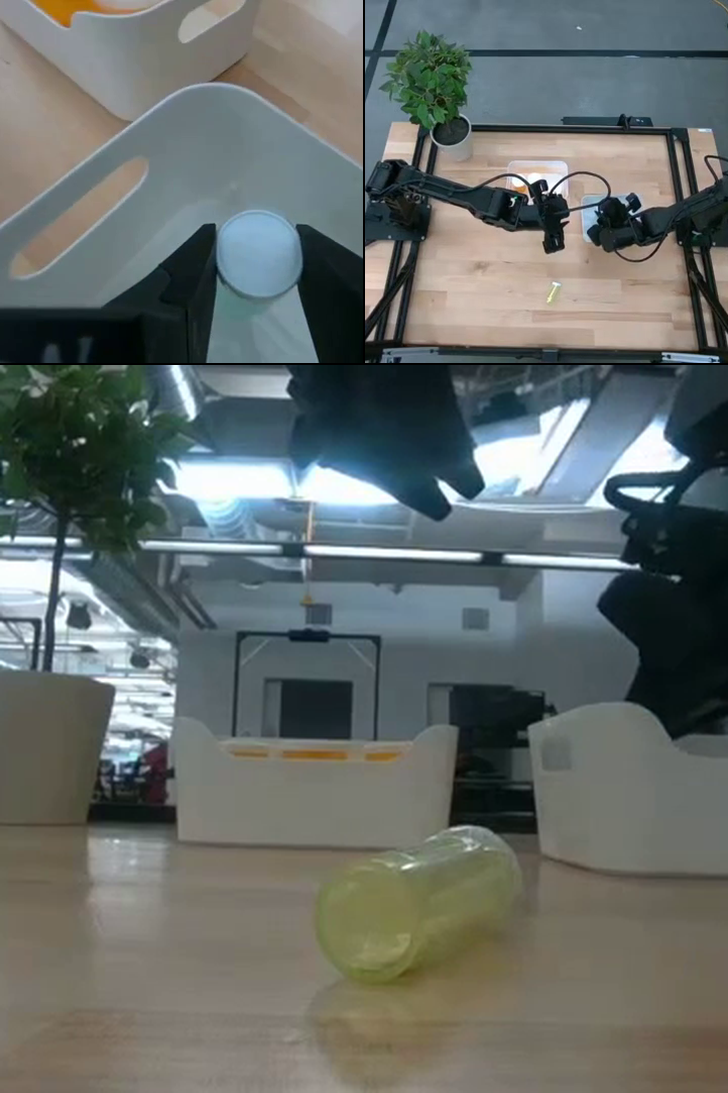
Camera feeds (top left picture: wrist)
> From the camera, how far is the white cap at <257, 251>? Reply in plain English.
The depth of the white cap at <257, 251> is 9.7 cm.
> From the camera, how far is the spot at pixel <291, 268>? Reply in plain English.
The depth of the spot at pixel <291, 268> is 9.3 cm.
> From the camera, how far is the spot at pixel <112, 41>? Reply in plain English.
The depth of the spot at pixel <112, 41> is 15.8 cm.
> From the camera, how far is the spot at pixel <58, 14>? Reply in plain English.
The depth of the spot at pixel <58, 14> is 20.2 cm.
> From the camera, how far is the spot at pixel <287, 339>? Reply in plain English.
The depth of the spot at pixel <287, 339> is 14.7 cm.
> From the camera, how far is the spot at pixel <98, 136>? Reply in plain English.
The depth of the spot at pixel <98, 136> is 21.5 cm.
